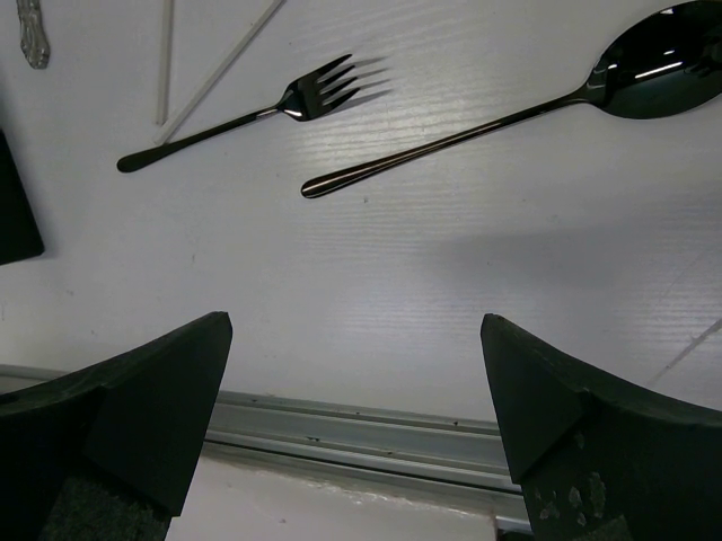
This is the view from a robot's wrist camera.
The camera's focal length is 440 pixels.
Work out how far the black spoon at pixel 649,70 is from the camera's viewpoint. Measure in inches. 6.6 inches.
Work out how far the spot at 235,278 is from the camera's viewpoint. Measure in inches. 12.1 inches.
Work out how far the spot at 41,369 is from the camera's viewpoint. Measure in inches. 17.9 inches.
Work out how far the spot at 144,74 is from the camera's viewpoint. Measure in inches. 11.4 inches.
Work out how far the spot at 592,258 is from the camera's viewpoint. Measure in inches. 8.3 inches.
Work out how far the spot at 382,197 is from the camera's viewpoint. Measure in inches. 9.7 inches.
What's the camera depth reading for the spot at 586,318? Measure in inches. The camera is 8.7 inches from the spot at 586,318.
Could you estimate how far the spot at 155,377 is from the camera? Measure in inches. Somewhere near 3.9 inches.
